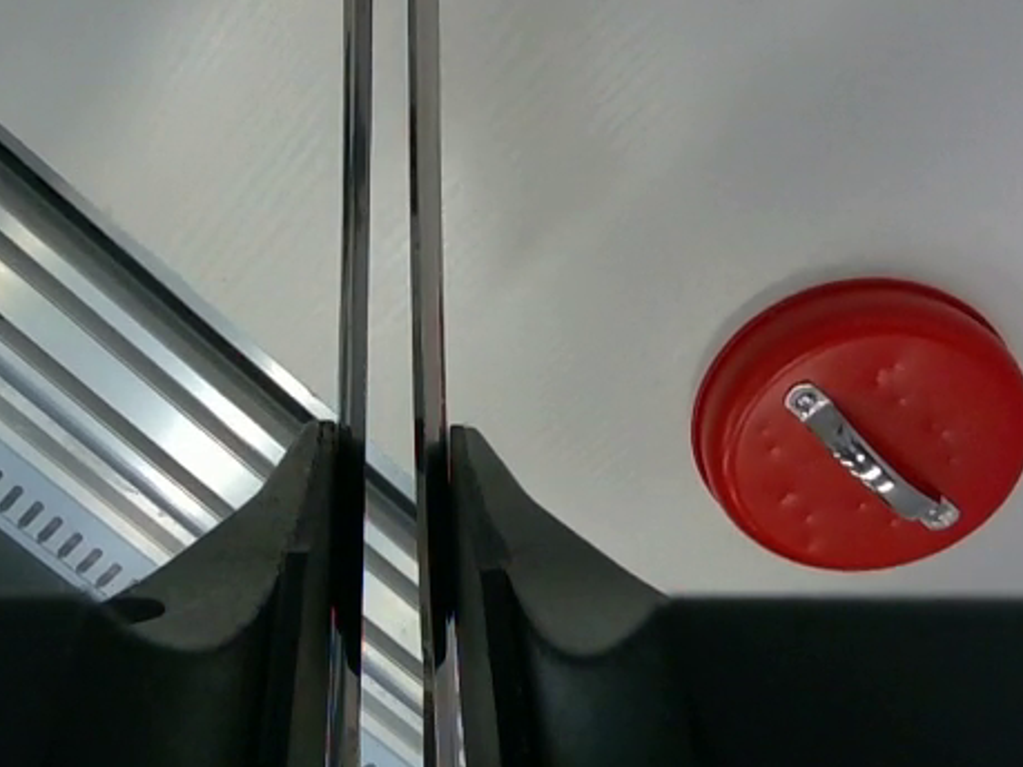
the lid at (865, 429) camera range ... 28.9cm
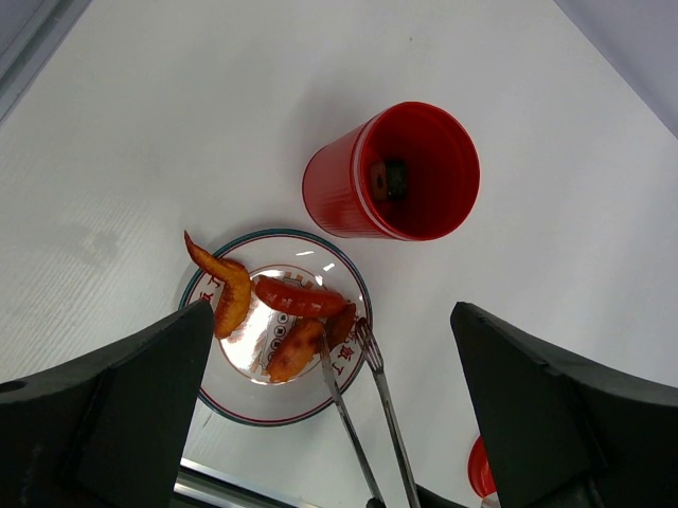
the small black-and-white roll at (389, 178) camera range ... 42.0cm
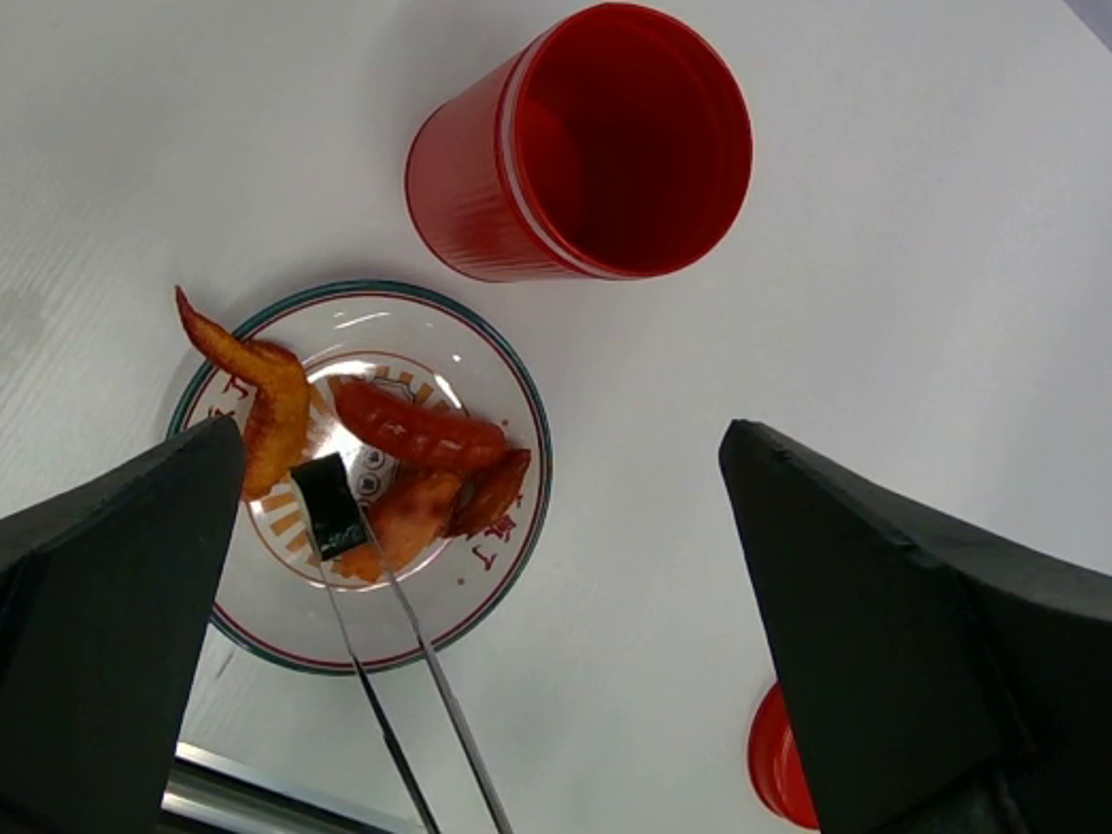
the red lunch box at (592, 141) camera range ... 44.3cm
